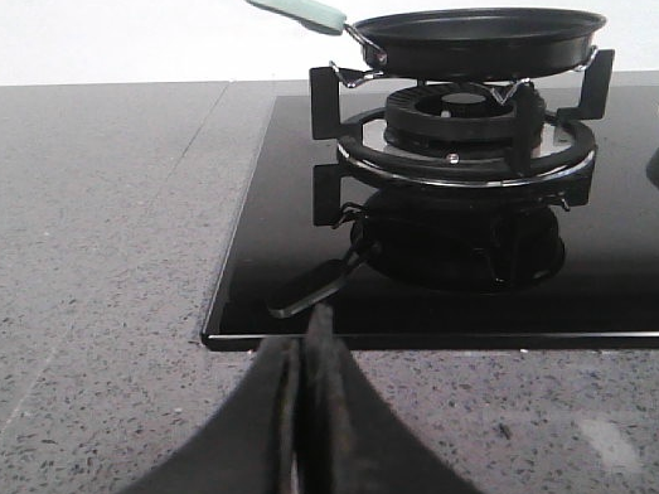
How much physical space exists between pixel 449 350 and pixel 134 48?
0.58 metres

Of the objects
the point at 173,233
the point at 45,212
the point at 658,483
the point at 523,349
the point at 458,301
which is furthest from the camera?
the point at 45,212

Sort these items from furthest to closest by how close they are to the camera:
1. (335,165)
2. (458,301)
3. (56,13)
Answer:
1. (56,13)
2. (335,165)
3. (458,301)

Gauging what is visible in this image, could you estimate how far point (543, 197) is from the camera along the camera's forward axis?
371mm

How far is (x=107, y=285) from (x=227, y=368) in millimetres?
93

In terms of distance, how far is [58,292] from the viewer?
28.9 cm

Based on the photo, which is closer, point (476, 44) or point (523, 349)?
point (523, 349)

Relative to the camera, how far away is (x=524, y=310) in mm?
263

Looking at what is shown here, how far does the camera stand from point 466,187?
376 millimetres

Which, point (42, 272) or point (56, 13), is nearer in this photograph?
point (42, 272)

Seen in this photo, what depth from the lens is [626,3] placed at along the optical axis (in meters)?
0.67

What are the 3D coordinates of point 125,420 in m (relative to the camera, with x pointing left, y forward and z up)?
(0.070, 0.211, -0.059)

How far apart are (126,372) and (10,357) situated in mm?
50

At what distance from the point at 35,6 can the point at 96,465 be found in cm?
62.1

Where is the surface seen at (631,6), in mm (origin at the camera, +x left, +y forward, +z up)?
(-321, 671, 256)

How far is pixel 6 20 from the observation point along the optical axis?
0.67 meters

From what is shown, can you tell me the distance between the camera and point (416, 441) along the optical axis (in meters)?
0.07

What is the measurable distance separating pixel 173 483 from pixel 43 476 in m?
0.15

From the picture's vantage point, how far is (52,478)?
189 mm

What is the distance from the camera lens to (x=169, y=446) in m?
0.20

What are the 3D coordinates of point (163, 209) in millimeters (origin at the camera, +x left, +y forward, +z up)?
(102, 377, 23)

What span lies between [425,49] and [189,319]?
211 mm

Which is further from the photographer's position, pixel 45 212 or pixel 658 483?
pixel 45 212
